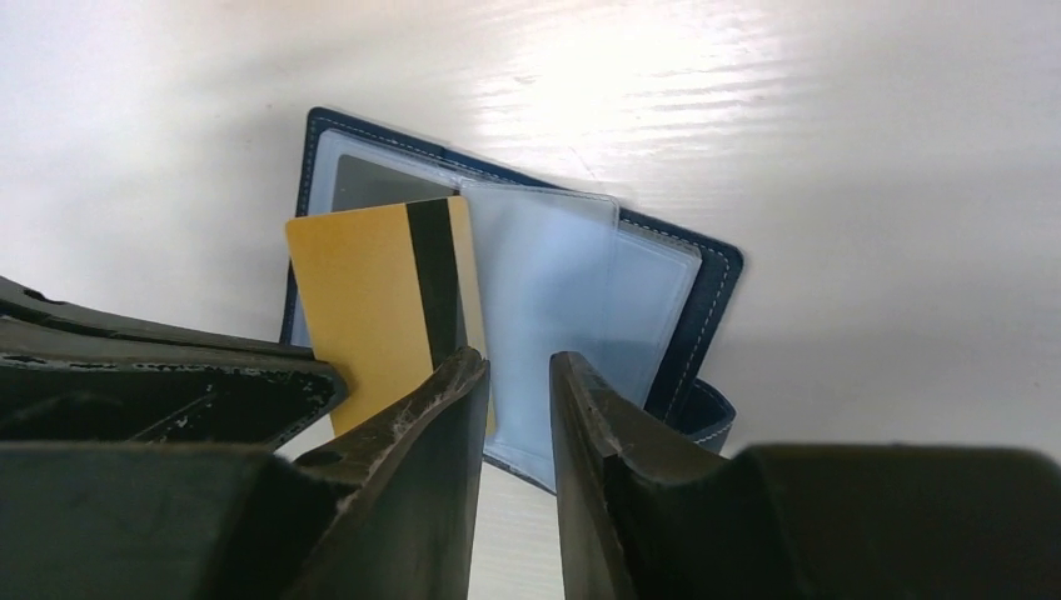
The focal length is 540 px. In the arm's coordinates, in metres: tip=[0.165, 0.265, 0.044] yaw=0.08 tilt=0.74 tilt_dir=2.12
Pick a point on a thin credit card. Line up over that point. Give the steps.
Thin credit card: at (384, 256)
Going straight down, the gripper lands at: (553, 335)
Error right in the image ≈ -0.046 m
Error up in the image ≈ 0.026 m
Image right, in the arm's axes = (cos(yaw), sin(yaw)) = (cos(0.08), sin(0.08)) = (0.997, 0.080)
Image up, in the arm's axes = (-sin(yaw), cos(yaw)) = (-0.080, 0.997)
Move = error right × image right + error up × image up = -0.046 × (0.997, 0.080) + 0.026 × (-0.080, 0.997) = (-0.048, 0.022) m
New position = tip + move = (0.165, 0.265) + (-0.048, 0.022) = (0.117, 0.287) m
Length of the move = √((-0.048)² + 0.022²) = 0.053 m
Lined up before the move (within 0.02 m)? 0.053 ≥ 0.02, so no
